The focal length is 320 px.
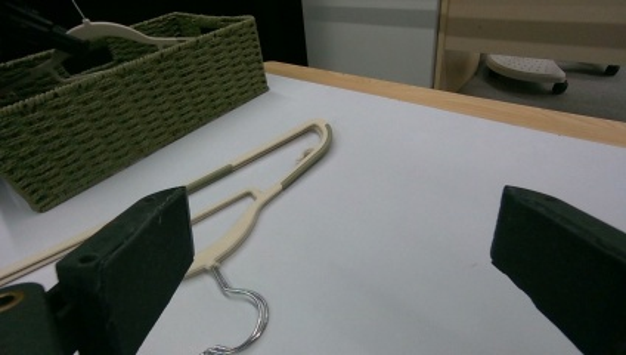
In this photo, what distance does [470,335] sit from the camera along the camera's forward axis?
0.206 m

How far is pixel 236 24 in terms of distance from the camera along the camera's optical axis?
1.577 feet

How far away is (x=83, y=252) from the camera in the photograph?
0.061 metres

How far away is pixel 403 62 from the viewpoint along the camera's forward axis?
1525 mm

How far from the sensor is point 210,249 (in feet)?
0.946

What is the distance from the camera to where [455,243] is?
0.263 metres

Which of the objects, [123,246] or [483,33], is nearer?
[123,246]

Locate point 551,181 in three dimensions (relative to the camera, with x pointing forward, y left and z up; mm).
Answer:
(302, -227, -4)

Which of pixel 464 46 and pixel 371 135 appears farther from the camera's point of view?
pixel 464 46

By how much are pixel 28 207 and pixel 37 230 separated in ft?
0.191

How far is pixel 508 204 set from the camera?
8.6 cm

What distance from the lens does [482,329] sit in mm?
208

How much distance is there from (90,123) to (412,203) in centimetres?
37.7

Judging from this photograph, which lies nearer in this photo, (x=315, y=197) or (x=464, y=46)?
(x=315, y=197)

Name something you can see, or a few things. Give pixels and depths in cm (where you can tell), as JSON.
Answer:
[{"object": "cream hanger", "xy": [265, 150]}, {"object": "basket", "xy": [135, 104], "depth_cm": 41.0}]

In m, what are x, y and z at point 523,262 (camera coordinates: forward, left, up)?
(0.083, -0.055, -0.022)

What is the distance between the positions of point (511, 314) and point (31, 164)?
47.7cm

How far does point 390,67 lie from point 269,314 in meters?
1.546
